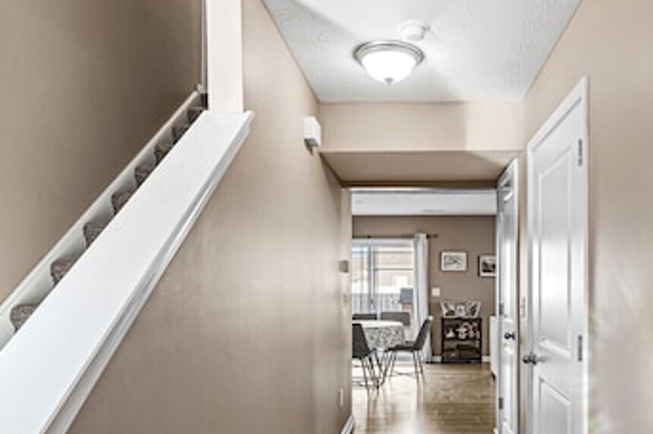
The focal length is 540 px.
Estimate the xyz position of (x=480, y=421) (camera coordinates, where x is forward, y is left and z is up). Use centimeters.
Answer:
(475, -147, -195)

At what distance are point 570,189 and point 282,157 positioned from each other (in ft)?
4.52

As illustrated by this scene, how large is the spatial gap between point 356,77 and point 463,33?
80 cm

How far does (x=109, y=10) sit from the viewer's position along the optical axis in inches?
130

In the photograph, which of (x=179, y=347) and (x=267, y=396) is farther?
(x=267, y=396)

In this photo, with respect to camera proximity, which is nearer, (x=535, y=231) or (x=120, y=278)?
(x=120, y=278)

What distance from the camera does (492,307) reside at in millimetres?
9275

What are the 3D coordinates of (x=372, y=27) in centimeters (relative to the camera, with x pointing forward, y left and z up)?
(268, -24, 88)

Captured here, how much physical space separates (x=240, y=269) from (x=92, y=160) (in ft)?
4.56

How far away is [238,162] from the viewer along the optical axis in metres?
2.12

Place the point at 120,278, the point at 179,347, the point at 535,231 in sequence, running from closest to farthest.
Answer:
the point at 120,278 < the point at 179,347 < the point at 535,231

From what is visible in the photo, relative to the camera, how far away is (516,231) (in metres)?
3.42

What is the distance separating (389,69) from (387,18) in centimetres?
30

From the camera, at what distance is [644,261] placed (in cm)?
148

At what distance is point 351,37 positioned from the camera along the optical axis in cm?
279

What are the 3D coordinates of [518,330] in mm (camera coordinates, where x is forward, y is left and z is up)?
(3318, -1270, -743)

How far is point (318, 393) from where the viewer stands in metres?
3.39

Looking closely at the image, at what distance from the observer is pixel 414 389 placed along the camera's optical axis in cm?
645

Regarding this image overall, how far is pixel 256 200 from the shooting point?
2.29m

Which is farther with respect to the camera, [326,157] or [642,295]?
[326,157]

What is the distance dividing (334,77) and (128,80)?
1162 millimetres

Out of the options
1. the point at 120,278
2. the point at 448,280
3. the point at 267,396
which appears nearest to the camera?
the point at 120,278

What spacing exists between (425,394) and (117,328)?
5455 mm
